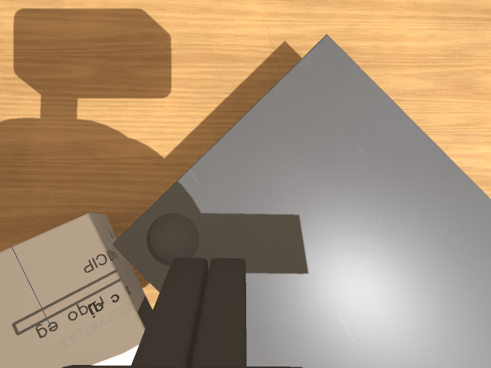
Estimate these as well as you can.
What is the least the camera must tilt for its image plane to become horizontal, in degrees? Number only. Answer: 1
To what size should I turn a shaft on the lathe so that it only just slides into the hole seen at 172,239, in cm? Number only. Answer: 2
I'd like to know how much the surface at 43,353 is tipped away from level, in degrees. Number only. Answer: 15
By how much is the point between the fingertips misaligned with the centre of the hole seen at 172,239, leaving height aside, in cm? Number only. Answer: 2
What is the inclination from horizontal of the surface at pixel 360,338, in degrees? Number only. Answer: 0
